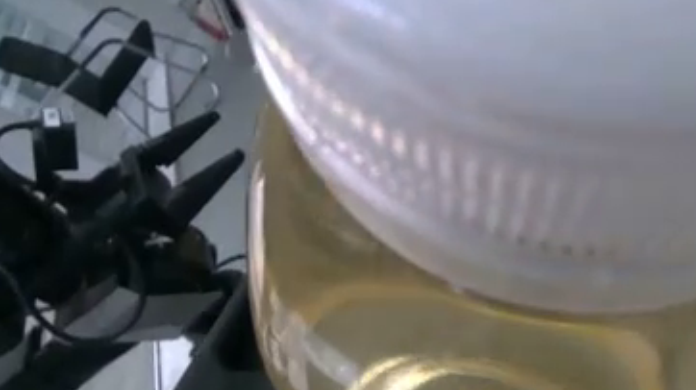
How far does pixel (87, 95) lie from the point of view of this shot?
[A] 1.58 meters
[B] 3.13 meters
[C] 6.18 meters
[B] 3.13 meters
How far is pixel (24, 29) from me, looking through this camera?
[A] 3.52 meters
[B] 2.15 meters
[A] 3.52 meters
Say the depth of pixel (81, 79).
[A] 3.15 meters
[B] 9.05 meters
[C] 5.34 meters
[A] 3.15 meters
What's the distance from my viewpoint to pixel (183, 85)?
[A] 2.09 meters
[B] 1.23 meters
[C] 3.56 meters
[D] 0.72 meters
[C] 3.56 meters
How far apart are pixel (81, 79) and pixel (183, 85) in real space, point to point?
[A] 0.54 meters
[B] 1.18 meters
[A] 0.54 meters
